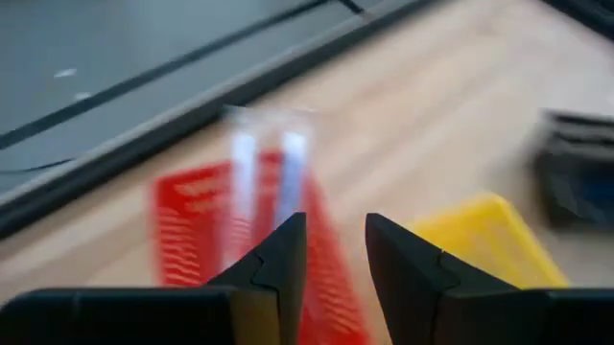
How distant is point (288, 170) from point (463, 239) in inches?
6.41

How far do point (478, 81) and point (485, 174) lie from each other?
0.425 ft

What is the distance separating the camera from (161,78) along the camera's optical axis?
1.415 metres

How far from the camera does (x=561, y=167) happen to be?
25.9 centimetres

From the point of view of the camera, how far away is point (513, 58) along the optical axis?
39.3 cm

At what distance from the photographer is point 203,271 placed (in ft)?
0.706

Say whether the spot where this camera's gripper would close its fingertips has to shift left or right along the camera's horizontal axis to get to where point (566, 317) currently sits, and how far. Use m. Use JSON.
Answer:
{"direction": "right", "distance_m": 0.019}

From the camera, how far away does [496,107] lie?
1.152 ft

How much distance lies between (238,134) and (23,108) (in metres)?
1.502

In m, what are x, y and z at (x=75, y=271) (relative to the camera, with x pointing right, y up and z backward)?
(-0.181, -0.074, -0.237)

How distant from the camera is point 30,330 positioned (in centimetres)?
3.6

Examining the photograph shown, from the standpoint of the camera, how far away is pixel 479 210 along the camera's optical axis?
240mm

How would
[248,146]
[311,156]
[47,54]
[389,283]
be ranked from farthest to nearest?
[47,54]
[311,156]
[248,146]
[389,283]

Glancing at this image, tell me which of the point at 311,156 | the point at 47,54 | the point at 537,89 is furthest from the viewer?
the point at 47,54

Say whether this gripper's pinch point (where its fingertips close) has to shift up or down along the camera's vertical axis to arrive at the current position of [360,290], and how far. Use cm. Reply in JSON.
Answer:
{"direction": "down", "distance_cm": 7.3}

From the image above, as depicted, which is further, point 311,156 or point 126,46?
point 126,46

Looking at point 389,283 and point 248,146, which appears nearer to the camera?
point 389,283

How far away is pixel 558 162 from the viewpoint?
0.263 m

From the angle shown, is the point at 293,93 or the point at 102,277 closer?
the point at 102,277

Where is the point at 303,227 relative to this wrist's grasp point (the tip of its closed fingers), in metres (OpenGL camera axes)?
(-0.012, 0.004, 0.017)

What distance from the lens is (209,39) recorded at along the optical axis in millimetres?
1544

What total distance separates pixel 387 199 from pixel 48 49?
1.837 m

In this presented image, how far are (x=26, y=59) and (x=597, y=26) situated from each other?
197.2 centimetres

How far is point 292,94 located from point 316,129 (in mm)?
53

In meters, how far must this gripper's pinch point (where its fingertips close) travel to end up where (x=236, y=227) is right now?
0.123

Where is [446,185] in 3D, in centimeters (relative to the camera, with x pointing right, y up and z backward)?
(13.2, -1.0, -29.9)

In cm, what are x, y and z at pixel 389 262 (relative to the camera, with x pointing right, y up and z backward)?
(2.1, -2.3, -8.1)
